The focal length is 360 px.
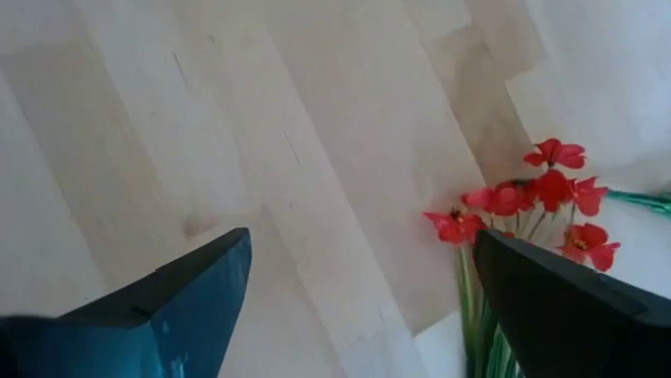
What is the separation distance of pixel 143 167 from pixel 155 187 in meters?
0.013

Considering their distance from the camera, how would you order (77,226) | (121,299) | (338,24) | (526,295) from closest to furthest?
(121,299) < (526,295) < (77,226) < (338,24)

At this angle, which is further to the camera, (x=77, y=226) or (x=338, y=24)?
(x=338, y=24)

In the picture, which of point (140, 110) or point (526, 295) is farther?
point (140, 110)

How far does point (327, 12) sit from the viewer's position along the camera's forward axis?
0.768 feet

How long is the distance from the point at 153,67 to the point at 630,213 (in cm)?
35.4

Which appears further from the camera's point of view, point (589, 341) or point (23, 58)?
point (23, 58)

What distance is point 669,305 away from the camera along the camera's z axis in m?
0.062

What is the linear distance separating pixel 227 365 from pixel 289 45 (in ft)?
0.652

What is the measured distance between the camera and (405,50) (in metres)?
0.244

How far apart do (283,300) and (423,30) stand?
0.205 m

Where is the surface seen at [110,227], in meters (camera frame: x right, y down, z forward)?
(-0.126, 0.022, 0.195)

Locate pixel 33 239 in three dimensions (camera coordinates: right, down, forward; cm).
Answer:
(-16.3, 2.8, 18.7)

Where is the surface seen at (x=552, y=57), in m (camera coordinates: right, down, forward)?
(0.165, -0.100, 0.269)

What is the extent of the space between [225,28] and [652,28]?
33.9 centimetres

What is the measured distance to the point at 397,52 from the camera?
0.242 meters

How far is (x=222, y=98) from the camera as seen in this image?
0.215m

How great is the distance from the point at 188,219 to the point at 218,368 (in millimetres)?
134

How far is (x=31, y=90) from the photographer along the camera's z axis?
0.194 meters

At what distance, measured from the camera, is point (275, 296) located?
0.211 meters

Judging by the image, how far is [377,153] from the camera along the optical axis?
0.764 feet

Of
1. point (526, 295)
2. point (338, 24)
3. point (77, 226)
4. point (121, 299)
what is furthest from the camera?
point (338, 24)

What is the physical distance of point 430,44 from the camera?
0.248 metres
